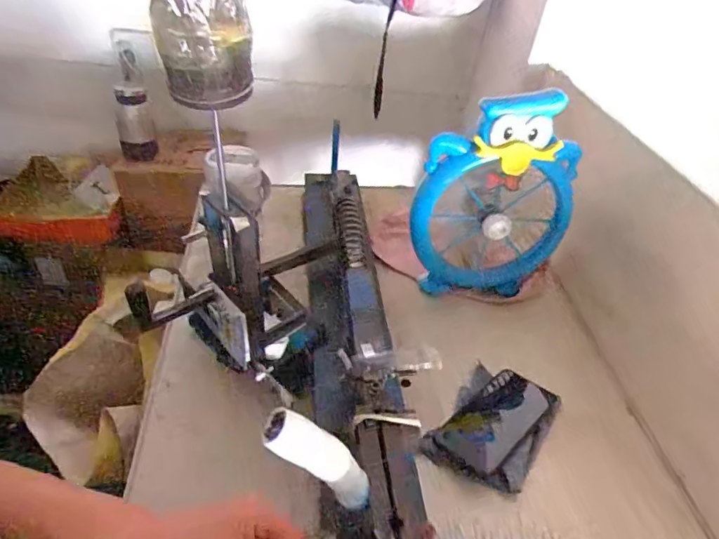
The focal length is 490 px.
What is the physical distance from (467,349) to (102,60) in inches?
45.43

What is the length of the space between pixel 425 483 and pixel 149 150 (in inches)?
40.34

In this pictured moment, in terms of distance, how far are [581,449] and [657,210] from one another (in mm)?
343

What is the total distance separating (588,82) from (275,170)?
79.9 centimetres

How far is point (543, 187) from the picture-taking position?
0.68 m

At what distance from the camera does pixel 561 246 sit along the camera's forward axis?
0.73 m

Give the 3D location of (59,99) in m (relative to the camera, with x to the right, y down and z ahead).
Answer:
(-0.805, -0.457, 1.313)

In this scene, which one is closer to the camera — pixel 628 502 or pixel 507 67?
pixel 628 502

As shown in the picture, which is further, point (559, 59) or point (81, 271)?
point (81, 271)

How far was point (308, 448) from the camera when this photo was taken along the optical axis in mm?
309

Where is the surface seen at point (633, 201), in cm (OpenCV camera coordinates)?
(36.1, -8.9, 64.4)

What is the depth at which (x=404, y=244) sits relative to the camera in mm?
895

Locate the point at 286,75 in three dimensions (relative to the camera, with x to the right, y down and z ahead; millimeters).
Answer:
(-201, -538, 1355)

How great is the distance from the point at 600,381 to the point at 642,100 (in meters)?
0.77

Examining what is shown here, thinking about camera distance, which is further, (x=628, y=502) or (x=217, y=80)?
(x=628, y=502)

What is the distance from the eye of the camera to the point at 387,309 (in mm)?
784

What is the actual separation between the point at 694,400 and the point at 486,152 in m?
0.41

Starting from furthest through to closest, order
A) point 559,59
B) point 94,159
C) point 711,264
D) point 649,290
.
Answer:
point 94,159, point 559,59, point 649,290, point 711,264

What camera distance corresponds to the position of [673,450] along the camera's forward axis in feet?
2.04

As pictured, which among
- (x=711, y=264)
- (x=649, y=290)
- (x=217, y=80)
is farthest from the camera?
(x=649, y=290)

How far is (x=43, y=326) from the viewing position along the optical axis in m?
1.30

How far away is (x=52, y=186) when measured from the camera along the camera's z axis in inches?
51.70

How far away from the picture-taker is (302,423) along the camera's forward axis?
1.002 ft
